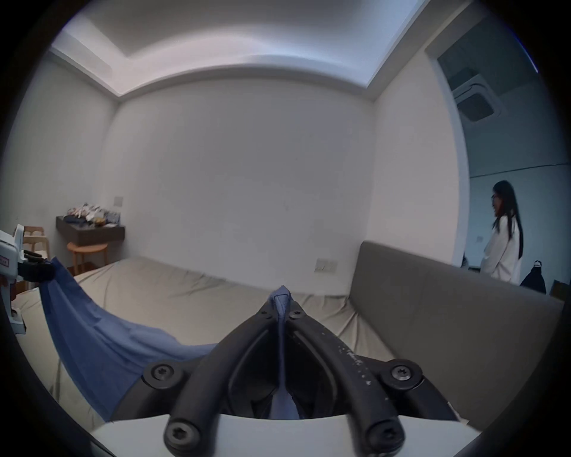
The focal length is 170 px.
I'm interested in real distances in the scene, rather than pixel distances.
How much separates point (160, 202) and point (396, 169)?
1894 millimetres

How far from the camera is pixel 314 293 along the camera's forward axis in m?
1.306

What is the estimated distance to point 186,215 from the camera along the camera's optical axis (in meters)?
1.244

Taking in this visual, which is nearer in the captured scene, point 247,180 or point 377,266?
point 377,266

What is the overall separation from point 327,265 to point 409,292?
0.735 m

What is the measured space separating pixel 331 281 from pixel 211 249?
1.009 metres

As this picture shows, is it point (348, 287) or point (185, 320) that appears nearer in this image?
point (185, 320)

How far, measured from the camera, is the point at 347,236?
1.290 meters

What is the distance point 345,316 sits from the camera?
98.2 cm

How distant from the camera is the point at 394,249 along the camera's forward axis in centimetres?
82.4

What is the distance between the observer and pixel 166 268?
3.856 feet

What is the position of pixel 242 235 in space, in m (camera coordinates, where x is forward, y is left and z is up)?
(1.268, 0.328, -0.052)

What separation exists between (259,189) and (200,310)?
0.923m

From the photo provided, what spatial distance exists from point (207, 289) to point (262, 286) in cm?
43.1

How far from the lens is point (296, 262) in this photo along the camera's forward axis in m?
1.290

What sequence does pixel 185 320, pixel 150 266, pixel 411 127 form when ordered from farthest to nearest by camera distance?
1. pixel 150 266
2. pixel 411 127
3. pixel 185 320

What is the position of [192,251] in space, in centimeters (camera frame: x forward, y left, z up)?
(126.1, 77.0, -18.4)

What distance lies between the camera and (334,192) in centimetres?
127.0

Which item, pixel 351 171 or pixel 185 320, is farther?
pixel 351 171

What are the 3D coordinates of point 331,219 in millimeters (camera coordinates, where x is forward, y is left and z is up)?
(1280, -354, 72)

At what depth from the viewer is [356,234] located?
1.291 meters

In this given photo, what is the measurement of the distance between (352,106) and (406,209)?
1122 millimetres

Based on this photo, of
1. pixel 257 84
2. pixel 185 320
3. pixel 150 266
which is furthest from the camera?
pixel 257 84
